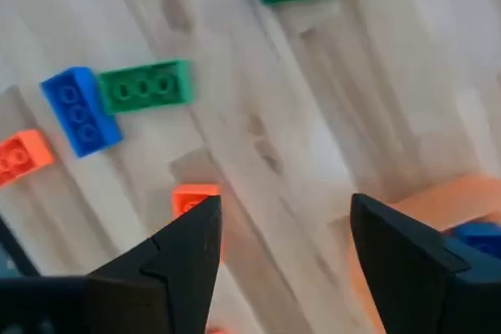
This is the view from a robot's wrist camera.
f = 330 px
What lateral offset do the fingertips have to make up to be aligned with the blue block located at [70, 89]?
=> 0.156m left
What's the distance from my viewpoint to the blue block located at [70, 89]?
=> 0.252m
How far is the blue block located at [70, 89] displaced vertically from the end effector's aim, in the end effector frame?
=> 0.012m up
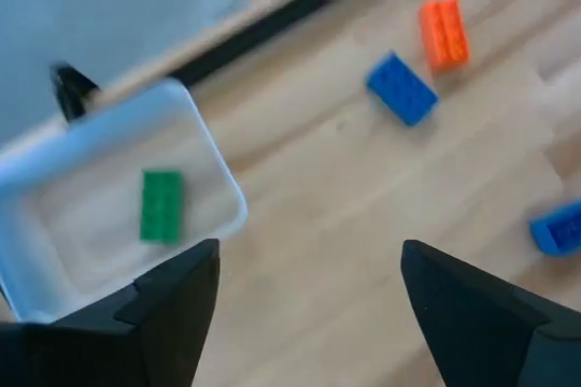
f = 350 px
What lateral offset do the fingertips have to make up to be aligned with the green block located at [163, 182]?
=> 0.119m left
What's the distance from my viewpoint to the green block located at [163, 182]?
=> 0.306m
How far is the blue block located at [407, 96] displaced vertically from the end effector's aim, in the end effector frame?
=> 0.033m up
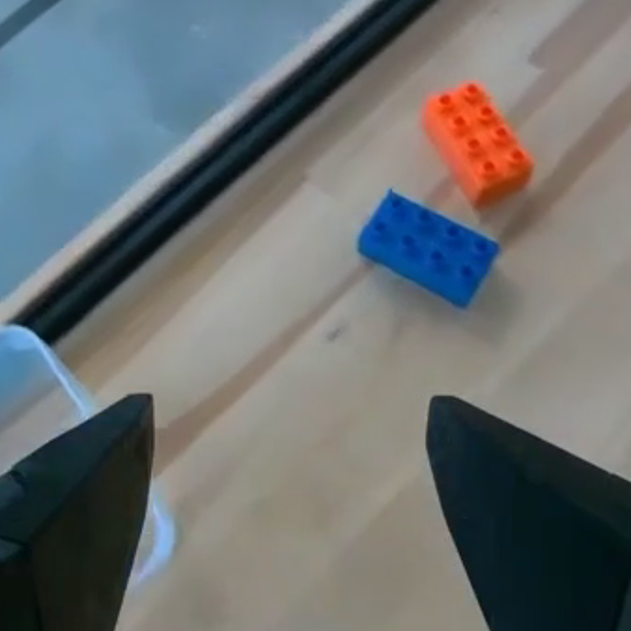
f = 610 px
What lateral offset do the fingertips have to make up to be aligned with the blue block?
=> 0.085m right
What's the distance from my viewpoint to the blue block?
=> 0.300m
